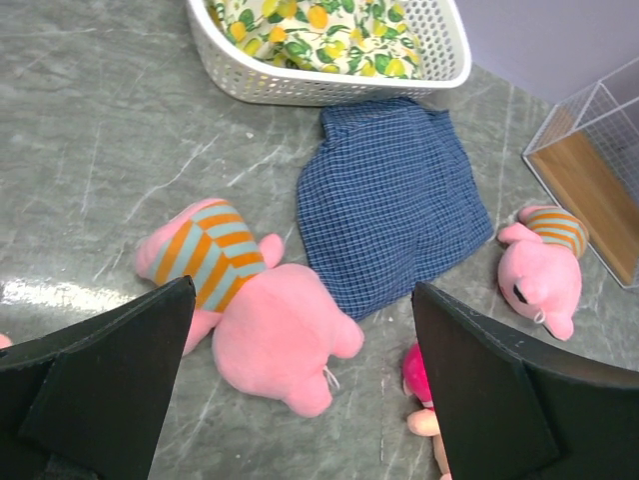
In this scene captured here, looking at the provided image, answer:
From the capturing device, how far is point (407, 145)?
441 millimetres

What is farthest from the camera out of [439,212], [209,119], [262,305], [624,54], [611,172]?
[611,172]

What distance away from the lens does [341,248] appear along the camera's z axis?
0.398m

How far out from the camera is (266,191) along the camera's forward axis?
1.357ft

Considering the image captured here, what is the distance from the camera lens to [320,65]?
1.378 feet

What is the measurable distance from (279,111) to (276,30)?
8.3 centimetres

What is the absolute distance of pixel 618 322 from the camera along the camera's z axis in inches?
25.44

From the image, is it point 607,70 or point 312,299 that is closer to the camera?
point 312,299

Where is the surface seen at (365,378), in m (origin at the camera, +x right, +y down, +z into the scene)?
(0.050, 0.142, 0.409)

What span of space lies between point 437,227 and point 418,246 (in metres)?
0.037

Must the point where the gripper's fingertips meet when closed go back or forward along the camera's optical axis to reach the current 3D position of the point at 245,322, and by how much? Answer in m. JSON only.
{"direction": "forward", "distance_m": 0.146}

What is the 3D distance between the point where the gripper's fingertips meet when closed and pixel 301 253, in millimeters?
264

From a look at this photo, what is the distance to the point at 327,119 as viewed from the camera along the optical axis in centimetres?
43.5

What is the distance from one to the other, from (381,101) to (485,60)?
318 millimetres

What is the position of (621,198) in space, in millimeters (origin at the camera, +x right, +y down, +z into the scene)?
(576, -83, 733)

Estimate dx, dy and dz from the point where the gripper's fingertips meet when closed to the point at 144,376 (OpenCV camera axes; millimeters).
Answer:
(-43, 20, -41)

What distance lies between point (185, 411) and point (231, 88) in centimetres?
31.0

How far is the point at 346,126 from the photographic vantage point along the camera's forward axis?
0.414 meters

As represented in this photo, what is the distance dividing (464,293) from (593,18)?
463 millimetres

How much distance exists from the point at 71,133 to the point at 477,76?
0.601 metres

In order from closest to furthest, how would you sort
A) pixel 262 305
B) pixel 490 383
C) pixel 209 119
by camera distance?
pixel 490 383 → pixel 262 305 → pixel 209 119

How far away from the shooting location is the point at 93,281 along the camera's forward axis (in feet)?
1.050

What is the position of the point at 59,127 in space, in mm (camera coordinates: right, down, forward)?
(-227, -101, 339)

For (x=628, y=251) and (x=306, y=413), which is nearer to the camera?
(x=306, y=413)

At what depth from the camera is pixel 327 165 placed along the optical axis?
1.314 ft

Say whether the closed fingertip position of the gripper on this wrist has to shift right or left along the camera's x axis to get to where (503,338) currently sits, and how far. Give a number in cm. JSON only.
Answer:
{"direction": "right", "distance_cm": 4.8}

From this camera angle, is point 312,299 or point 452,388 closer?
point 452,388
